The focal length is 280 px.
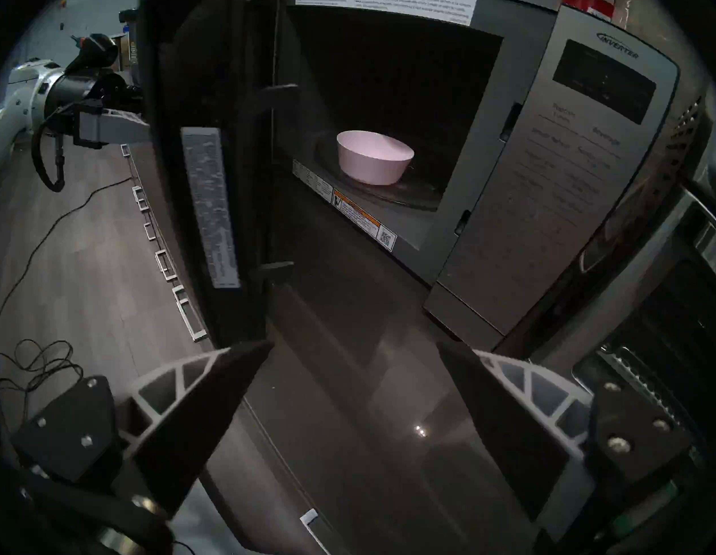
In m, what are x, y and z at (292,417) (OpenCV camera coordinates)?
(-0.055, 0.116, 0.223)

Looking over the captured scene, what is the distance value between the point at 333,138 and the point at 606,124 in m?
0.478

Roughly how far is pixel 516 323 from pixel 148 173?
0.600 m

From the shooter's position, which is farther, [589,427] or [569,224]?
[569,224]

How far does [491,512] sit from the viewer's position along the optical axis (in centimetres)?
19.0

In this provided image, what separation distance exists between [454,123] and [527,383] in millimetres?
634

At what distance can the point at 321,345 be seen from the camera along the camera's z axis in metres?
0.275

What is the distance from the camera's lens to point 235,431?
0.676ft

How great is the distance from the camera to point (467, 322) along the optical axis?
0.903ft

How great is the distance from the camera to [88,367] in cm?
92.7

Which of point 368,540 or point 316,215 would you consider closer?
point 368,540

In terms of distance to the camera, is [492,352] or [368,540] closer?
[368,540]

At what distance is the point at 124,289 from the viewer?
122.8 cm

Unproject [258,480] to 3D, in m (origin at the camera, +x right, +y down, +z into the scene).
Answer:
(-0.073, 0.151, 0.185)

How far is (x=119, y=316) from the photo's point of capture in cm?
112.5

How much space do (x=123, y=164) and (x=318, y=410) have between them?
2885 millimetres

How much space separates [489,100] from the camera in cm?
21.2
